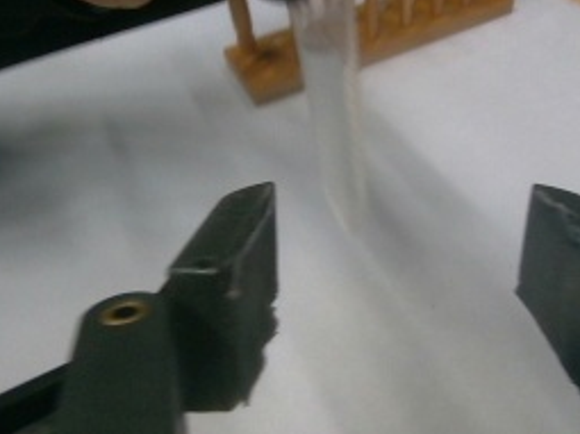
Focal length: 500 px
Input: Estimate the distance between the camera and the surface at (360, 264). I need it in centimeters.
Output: around 26.1 cm
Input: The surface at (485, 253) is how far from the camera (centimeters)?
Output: around 25.2 cm
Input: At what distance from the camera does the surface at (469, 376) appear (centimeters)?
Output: around 21.3 cm
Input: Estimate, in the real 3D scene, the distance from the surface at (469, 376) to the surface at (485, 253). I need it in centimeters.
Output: around 6.9 cm
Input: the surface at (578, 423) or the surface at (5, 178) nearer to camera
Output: the surface at (578, 423)
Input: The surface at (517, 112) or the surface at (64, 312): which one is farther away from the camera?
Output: the surface at (517, 112)
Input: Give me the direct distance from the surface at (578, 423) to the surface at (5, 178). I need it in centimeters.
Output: around 36.5 cm
